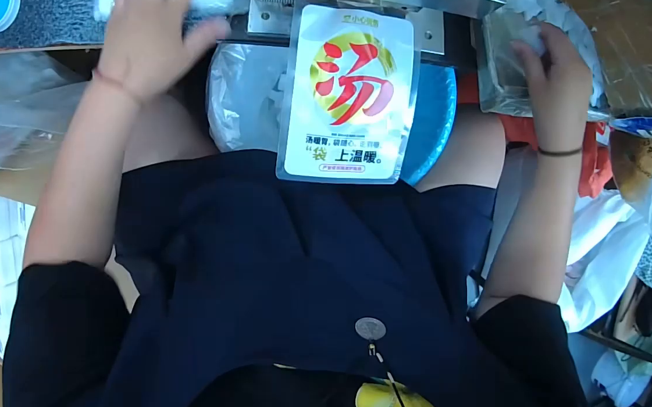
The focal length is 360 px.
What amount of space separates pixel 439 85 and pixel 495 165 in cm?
17.9

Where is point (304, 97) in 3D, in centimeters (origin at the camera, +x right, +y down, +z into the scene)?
(-1.9, -9.6, 31.9)

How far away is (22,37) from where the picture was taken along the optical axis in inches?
11.36

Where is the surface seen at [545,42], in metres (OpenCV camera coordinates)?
(0.237, -0.153, 0.299)

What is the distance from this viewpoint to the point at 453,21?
0.488 m

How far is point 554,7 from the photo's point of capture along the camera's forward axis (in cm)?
32.9

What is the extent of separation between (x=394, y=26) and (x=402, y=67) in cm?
4.0

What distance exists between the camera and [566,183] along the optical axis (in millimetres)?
335

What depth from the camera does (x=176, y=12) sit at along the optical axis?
302mm

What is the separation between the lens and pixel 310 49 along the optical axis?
1.006 ft

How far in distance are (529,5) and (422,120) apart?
0.256 metres

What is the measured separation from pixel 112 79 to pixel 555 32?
44.0 cm

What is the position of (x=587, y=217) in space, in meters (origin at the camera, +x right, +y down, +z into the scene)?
(0.630, 0.062, 0.697)

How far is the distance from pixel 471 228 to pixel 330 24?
0.372m

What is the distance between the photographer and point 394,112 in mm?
338

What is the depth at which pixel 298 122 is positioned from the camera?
0.325 m

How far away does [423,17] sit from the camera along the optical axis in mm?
356

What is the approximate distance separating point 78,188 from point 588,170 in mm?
829
